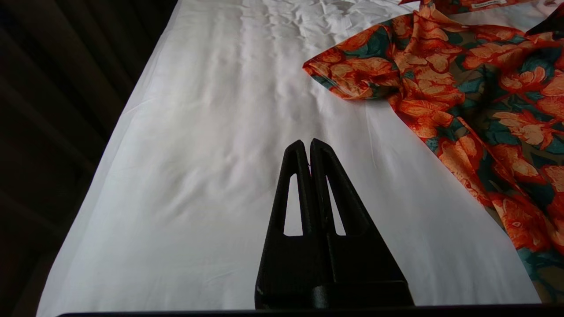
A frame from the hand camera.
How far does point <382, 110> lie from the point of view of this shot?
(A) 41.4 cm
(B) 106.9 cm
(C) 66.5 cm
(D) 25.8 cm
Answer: A
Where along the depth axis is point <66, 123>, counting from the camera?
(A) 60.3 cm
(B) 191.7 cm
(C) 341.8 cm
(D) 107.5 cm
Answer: D
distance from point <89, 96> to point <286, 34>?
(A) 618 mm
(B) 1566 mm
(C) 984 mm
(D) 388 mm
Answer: C
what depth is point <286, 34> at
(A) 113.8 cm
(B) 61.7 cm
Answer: B
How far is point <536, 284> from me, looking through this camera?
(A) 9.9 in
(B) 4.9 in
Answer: A
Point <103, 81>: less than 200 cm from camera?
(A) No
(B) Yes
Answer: B
